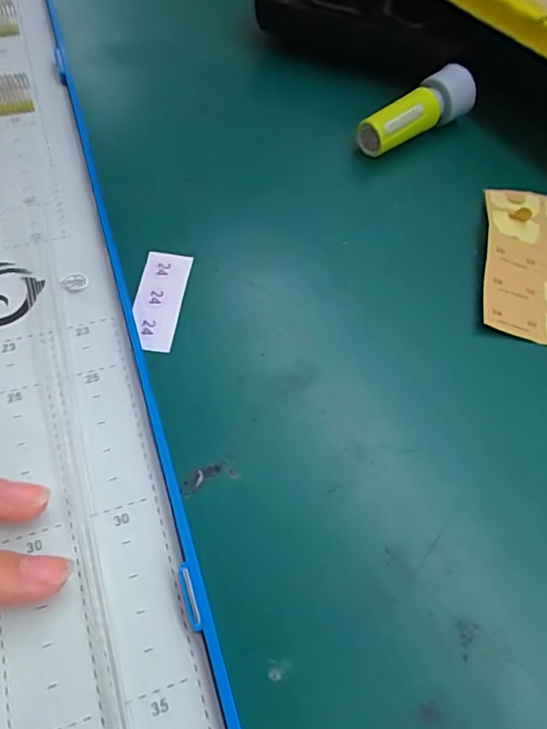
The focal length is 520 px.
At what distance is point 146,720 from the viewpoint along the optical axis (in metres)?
0.137

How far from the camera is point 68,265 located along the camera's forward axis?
0.202 metres

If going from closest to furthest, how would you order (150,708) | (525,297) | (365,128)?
(150,708)
(525,297)
(365,128)

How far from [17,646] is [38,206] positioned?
0.162 m

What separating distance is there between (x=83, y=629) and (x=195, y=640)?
3.1 cm

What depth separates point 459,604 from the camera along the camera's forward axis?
161 mm

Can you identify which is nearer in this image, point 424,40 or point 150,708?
point 150,708

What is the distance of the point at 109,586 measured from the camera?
151 millimetres

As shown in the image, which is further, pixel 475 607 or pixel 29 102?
pixel 29 102

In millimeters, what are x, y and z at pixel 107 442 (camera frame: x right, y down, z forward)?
(-54, 26, 171)

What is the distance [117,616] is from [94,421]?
6.1cm

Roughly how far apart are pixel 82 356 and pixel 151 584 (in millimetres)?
81

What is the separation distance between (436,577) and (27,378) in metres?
0.150

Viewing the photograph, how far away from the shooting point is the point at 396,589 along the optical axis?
162mm

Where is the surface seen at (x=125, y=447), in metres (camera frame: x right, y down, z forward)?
(-0.048, 0.027, 0.171)

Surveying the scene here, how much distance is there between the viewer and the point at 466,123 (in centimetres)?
26.1

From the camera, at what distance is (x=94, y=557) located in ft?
0.508

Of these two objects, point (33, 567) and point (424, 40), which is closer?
point (33, 567)

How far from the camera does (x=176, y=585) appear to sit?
0.501 ft

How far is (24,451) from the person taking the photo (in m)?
0.168

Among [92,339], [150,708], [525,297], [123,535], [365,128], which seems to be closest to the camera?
[150,708]

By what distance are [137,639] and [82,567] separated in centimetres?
2.6

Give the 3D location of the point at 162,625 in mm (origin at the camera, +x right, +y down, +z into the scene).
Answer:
(-31, 74, 148)
